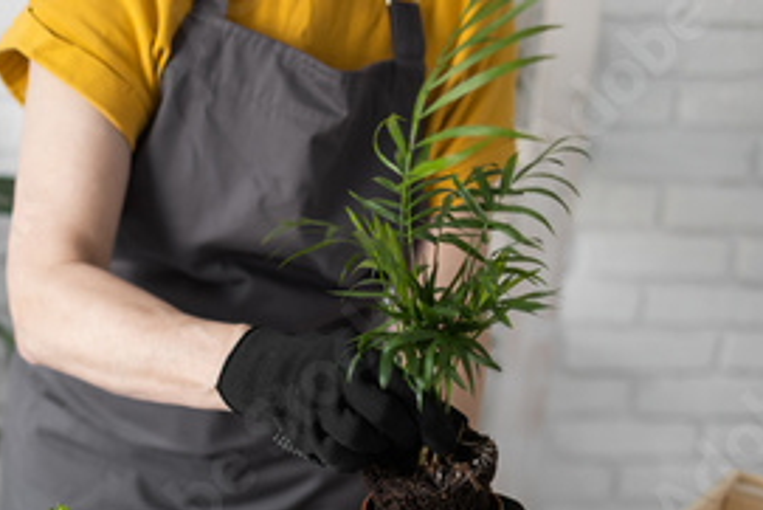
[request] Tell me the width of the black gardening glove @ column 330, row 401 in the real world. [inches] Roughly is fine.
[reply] 4
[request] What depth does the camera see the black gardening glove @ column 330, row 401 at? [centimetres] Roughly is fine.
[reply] 139
